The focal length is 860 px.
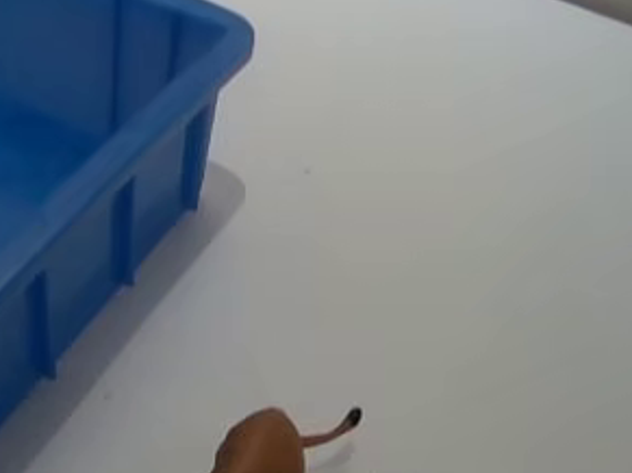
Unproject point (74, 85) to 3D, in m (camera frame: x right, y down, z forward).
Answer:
(-0.092, -0.058, 0.320)

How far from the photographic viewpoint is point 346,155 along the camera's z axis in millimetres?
362

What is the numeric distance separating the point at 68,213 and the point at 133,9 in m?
0.110

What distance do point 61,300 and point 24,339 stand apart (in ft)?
0.059

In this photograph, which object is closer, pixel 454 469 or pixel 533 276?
pixel 454 469

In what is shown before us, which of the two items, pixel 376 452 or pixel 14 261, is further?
pixel 376 452

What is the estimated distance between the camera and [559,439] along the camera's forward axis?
0.281m

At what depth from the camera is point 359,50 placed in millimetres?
420

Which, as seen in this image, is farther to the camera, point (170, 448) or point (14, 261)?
point (170, 448)

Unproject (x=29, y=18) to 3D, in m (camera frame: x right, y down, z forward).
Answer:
(-0.106, -0.081, 0.310)

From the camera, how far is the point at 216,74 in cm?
26.4

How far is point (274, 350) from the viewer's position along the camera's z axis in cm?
28.0

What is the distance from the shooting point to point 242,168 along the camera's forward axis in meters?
0.341

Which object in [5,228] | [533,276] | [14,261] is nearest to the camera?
[14,261]

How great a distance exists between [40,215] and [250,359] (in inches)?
3.75

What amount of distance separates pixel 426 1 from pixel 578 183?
142 millimetres

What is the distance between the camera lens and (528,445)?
276mm

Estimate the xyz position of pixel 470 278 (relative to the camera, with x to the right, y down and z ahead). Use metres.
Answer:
(0.055, 0.016, 0.324)

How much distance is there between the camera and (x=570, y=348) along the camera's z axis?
1.021 ft

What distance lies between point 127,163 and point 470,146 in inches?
7.66

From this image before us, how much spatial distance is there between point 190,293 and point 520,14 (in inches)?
10.79

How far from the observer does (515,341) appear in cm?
30.7

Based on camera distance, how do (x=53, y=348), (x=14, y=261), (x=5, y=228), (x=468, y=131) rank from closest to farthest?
(x=14, y=261) → (x=53, y=348) → (x=5, y=228) → (x=468, y=131)
